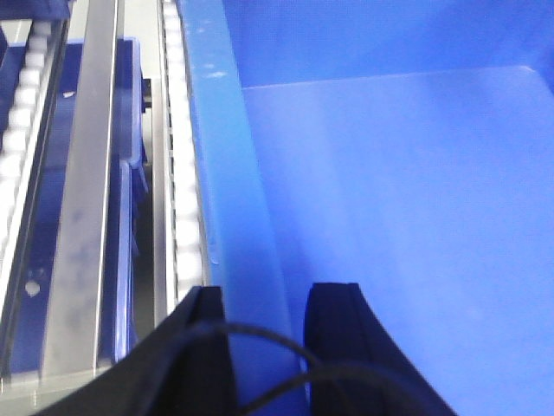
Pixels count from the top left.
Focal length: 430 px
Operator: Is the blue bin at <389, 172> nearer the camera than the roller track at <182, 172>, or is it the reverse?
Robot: blue bin
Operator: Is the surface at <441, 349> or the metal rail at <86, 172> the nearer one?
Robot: surface at <441, 349>
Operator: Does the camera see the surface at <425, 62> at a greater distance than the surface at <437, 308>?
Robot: yes
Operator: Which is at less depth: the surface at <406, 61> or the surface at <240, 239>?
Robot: surface at <240, 239>
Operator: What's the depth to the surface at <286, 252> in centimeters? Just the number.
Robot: 28.7
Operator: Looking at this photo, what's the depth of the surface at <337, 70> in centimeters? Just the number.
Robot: 34.9
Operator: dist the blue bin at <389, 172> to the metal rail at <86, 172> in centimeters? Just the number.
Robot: 26.0
